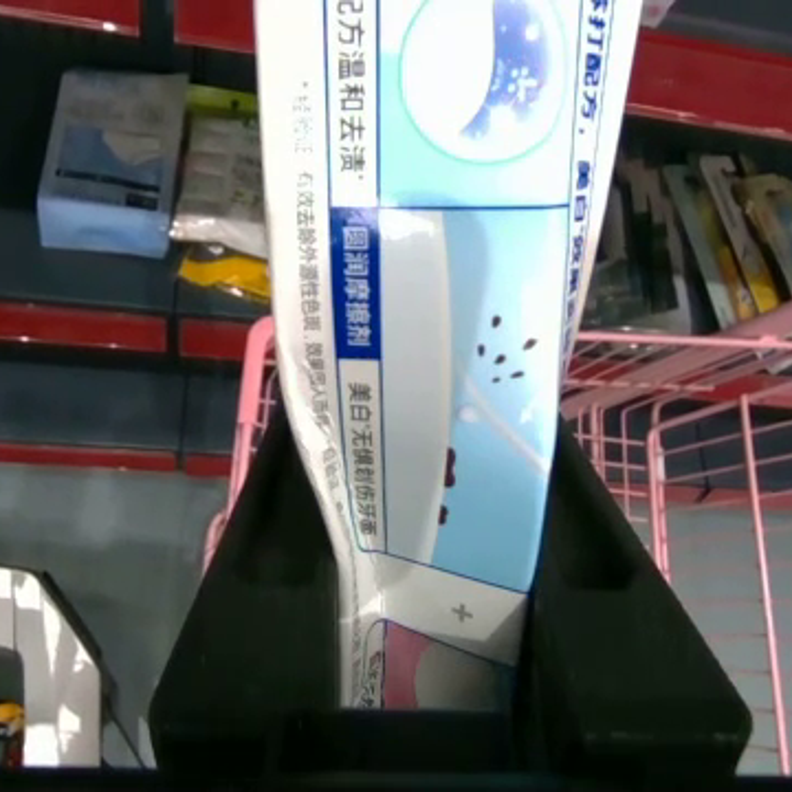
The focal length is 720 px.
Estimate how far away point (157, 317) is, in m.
0.657
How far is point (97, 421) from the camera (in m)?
1.026
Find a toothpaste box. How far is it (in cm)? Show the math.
Position in the image: (117, 124)
Opposite edges: (46, 155), (173, 167)
Span in pixels = sqrt((173 - 46)**2 + (167 - 155)**2) = 128 px
Real span ~ 10.9 cm
Depth = focal length * real span / span in pixels = 720 * 10.9 / 128 = 61.3 cm
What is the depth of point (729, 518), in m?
1.348
